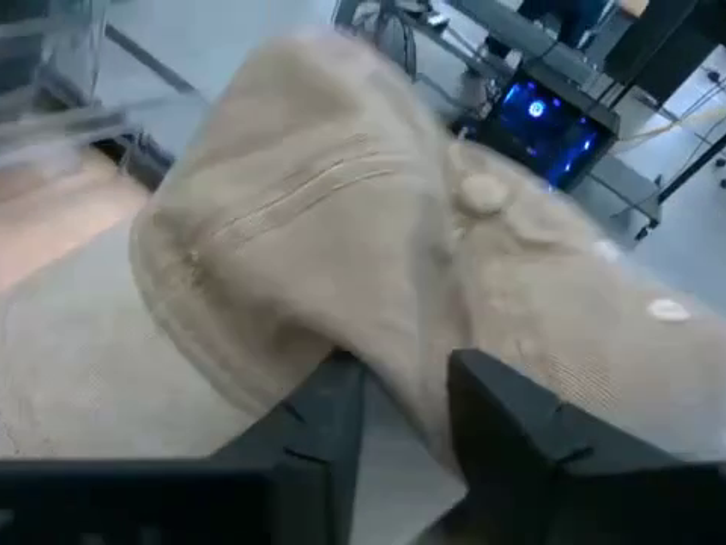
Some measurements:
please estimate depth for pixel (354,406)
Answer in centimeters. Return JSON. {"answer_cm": 8.0}
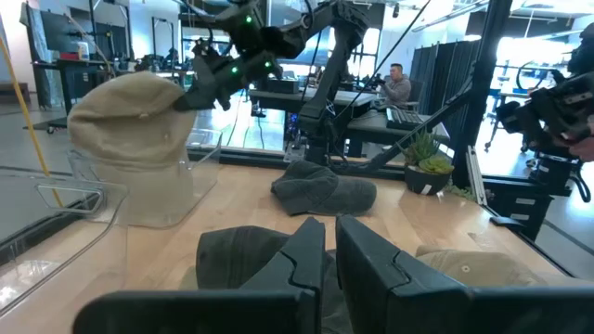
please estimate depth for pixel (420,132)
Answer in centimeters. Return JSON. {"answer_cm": 71.7}
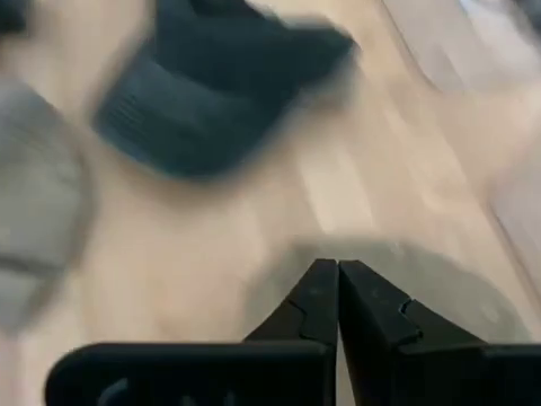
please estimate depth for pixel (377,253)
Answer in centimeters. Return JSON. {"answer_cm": 29.5}
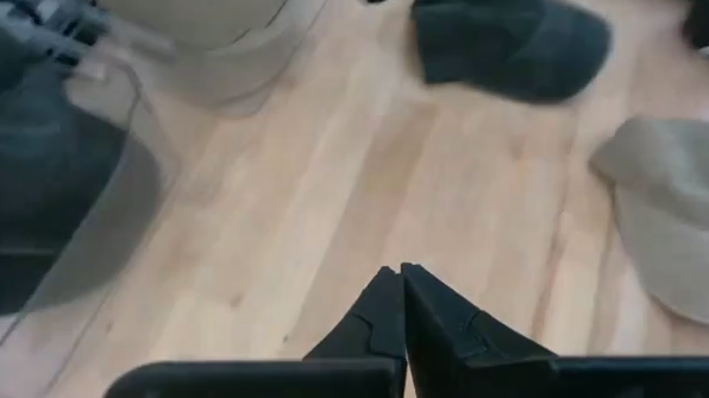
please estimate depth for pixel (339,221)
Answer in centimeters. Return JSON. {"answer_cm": 34.2}
